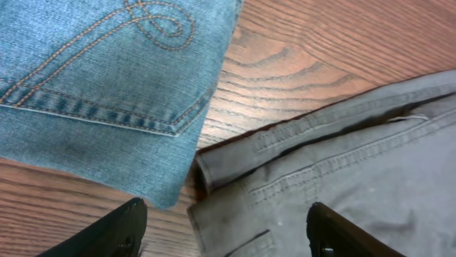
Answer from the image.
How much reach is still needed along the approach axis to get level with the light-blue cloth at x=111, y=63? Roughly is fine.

6 cm from the fingertips.

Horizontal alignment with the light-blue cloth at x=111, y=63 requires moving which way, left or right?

Should be left.

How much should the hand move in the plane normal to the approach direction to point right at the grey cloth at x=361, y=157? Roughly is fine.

Shift 11 cm right and 3 cm down.

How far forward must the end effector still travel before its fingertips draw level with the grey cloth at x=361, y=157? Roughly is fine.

8 cm in the pointing direction.

